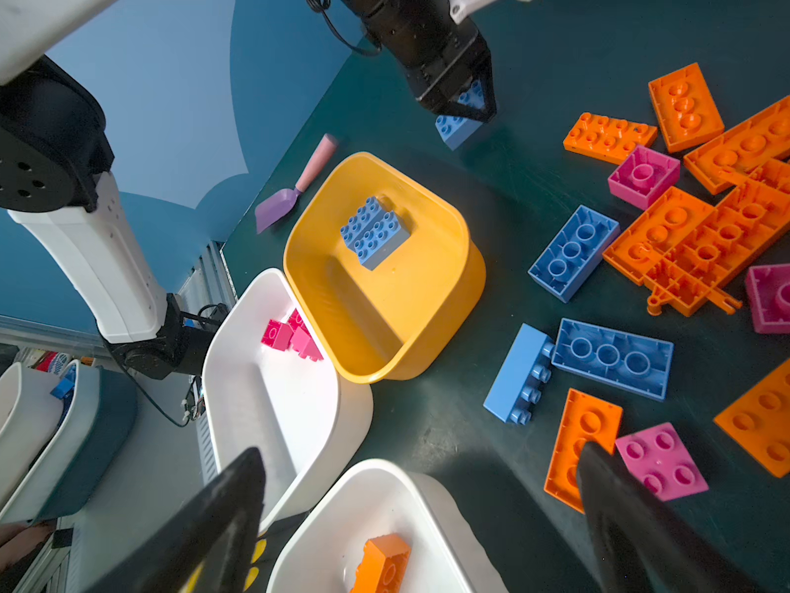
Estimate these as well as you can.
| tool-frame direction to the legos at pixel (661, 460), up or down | down |
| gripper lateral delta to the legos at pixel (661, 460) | 13.9 cm to the right |
